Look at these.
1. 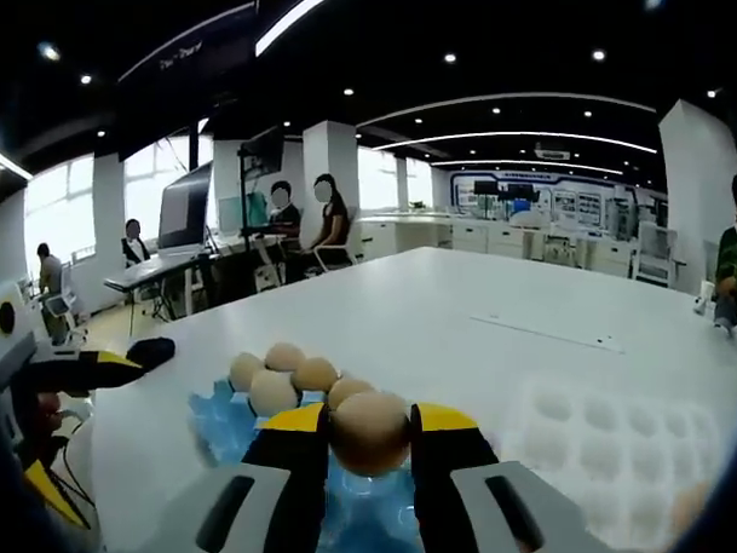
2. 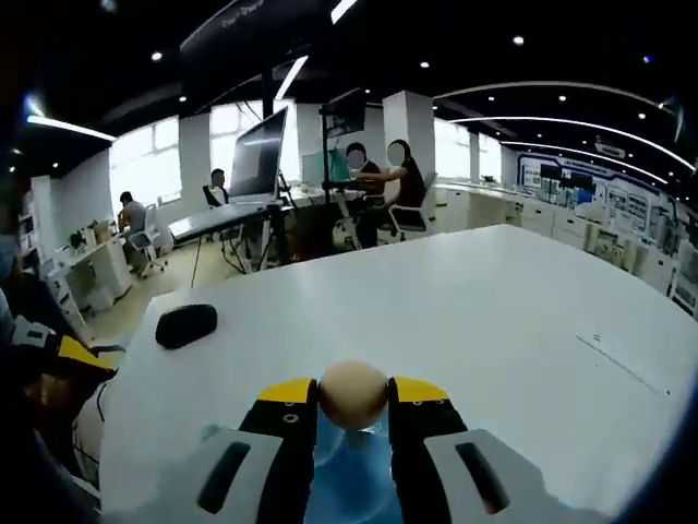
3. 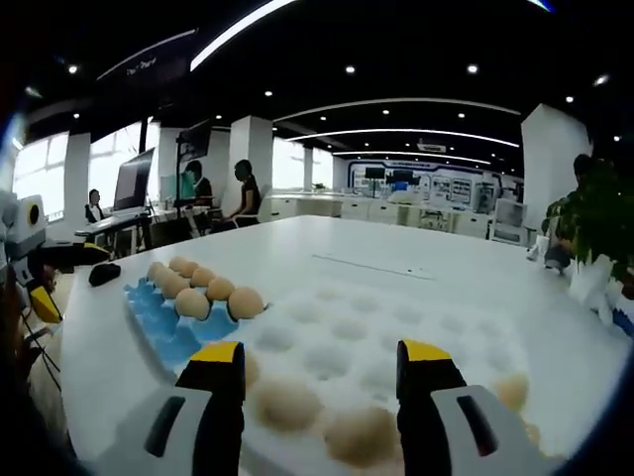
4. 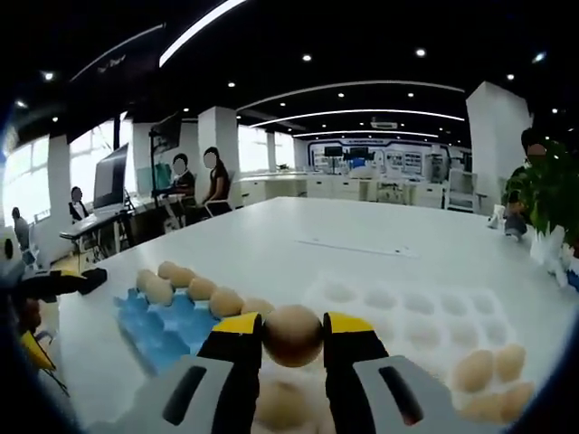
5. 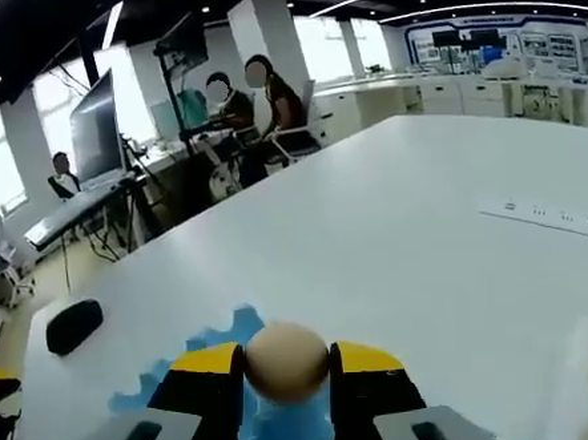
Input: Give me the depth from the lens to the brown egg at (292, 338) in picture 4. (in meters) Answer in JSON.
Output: {"estimate_m": 0.090}
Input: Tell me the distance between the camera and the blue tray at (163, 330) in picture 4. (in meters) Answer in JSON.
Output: {"estimate_m": 0.143}
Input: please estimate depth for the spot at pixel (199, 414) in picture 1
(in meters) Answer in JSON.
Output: {"estimate_m": 0.165}
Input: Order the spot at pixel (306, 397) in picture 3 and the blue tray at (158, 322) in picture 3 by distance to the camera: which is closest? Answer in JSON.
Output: {"estimate": "spot at pixel (306, 397) in picture 3"}
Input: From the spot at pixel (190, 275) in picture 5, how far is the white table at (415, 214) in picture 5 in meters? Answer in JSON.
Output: {"estimate_m": 0.293}
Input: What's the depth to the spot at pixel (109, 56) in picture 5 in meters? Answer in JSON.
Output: {"estimate_m": 3.051}
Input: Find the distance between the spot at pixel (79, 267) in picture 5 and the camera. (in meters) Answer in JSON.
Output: {"estimate_m": 2.361}
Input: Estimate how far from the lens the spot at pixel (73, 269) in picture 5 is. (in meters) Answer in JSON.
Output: {"estimate_m": 2.379}
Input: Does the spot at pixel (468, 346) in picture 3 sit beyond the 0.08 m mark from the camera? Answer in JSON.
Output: {"estimate": true}
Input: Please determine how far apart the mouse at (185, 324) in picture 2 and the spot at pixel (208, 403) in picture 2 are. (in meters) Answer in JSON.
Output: {"estimate_m": 0.124}
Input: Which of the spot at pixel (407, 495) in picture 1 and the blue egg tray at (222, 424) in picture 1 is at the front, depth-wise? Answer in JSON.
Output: {"estimate": "spot at pixel (407, 495) in picture 1"}
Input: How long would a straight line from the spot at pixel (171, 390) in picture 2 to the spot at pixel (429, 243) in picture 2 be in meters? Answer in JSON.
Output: {"estimate_m": 0.579}
